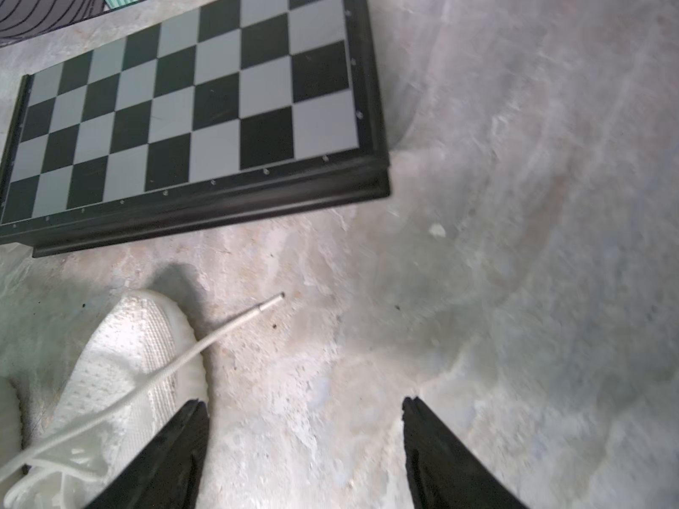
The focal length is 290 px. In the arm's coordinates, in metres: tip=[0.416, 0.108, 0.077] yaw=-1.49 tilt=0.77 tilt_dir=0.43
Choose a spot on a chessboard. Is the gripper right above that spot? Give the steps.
Chessboard: at (213, 121)
Going straight down, the gripper lands at: (340, 378)
Error right in the picture ≈ -0.074 m
Error up in the picture ≈ 0.149 m
Picture right, in the arm's axes = (cos(yaw), sin(yaw)) = (cos(-1.49), sin(-1.49)) = (0.081, -0.997)
Picture up, in the arm's axes = (-sin(yaw), cos(yaw)) = (0.997, 0.081)
Move = error right × picture right + error up × picture up = -0.074 × (0.081, -0.997) + 0.149 × (0.997, 0.081) = (0.143, 0.086) m
Target = tip + move = (0.416, 0.108) + (0.143, 0.086) = (0.559, 0.194) m
Distance to move = √(0.143² + 0.086²) = 0.167 m
Lined up (within 0.02 m)? 0.167 ≥ 0.02, so no
